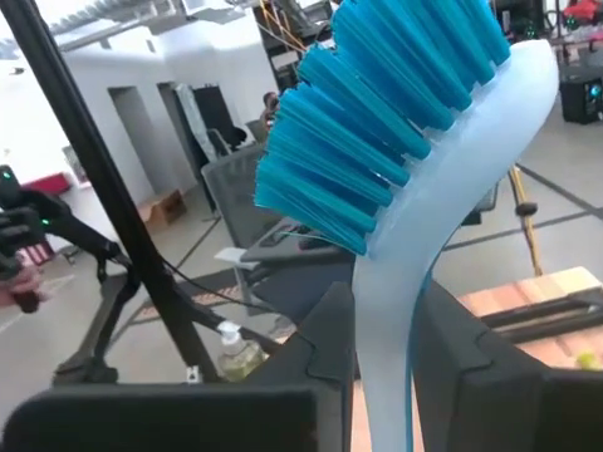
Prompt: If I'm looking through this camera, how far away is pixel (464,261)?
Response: 261.2 centimeters.

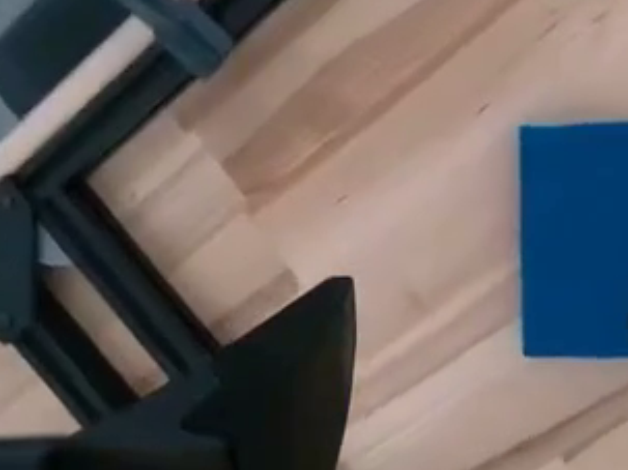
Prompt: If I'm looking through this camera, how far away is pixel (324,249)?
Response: 32.1 centimeters.

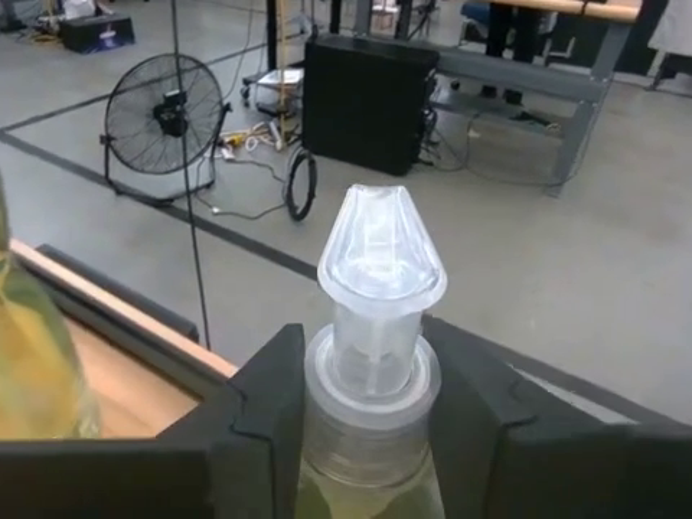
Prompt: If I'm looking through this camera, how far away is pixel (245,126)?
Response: 272.7 centimeters.

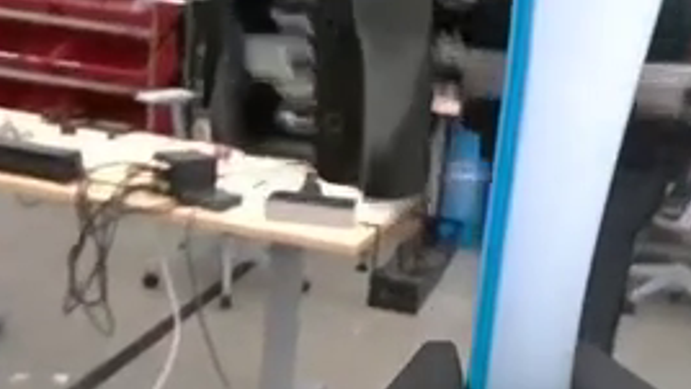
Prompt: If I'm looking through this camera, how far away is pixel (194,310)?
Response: 328.7 centimeters.

